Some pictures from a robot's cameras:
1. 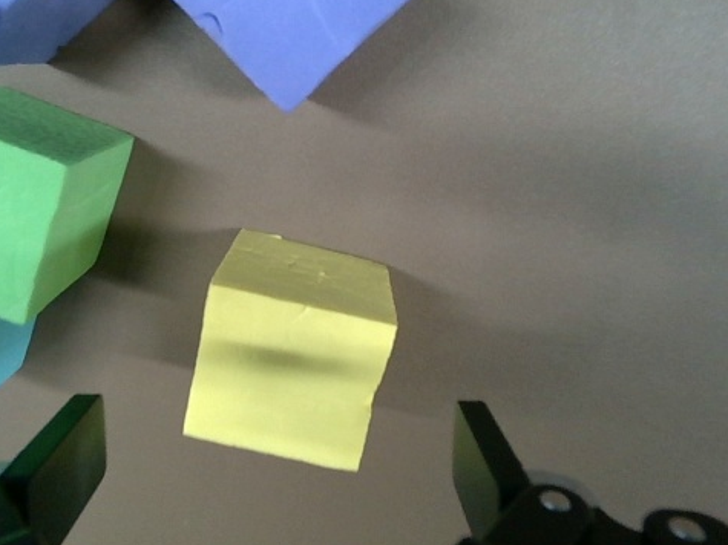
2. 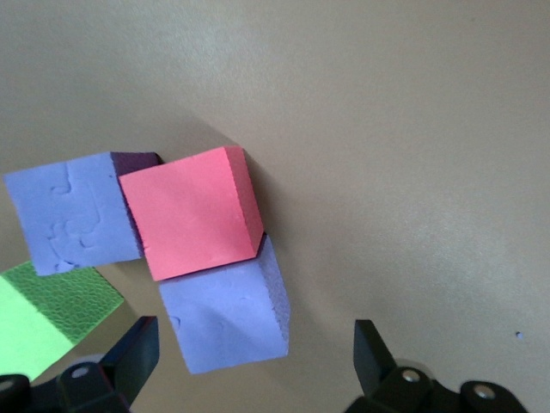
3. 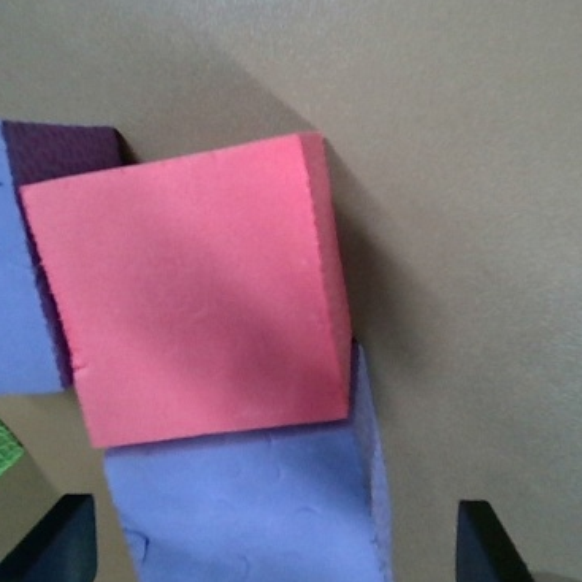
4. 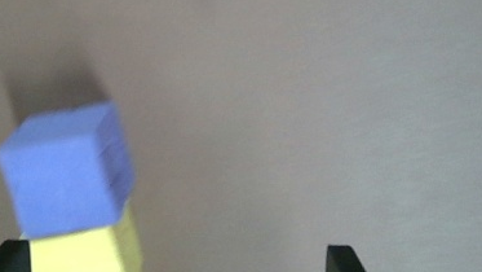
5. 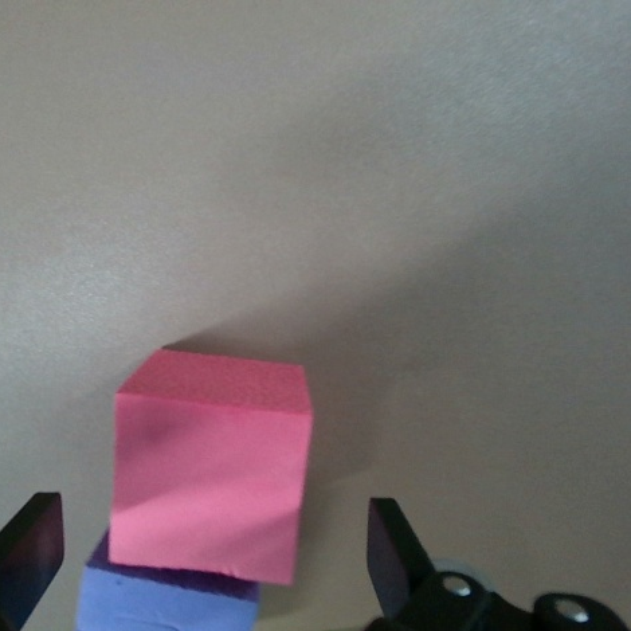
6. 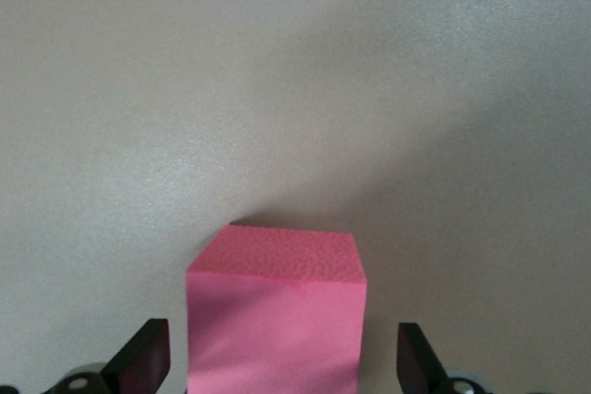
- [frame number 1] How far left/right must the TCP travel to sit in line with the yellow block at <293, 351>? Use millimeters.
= right: 2
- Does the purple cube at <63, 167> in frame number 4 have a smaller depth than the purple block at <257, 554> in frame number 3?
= no
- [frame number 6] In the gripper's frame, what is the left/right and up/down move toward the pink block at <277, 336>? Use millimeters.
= left: 0 / up: 17
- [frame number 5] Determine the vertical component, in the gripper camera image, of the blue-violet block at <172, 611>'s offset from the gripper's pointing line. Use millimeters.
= down: 33
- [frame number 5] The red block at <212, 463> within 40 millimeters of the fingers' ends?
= yes
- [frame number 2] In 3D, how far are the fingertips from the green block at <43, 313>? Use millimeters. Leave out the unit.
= 129
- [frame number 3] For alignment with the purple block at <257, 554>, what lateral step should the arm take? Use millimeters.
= left: 3
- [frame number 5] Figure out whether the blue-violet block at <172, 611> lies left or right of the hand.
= left
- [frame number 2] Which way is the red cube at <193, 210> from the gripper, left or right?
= left
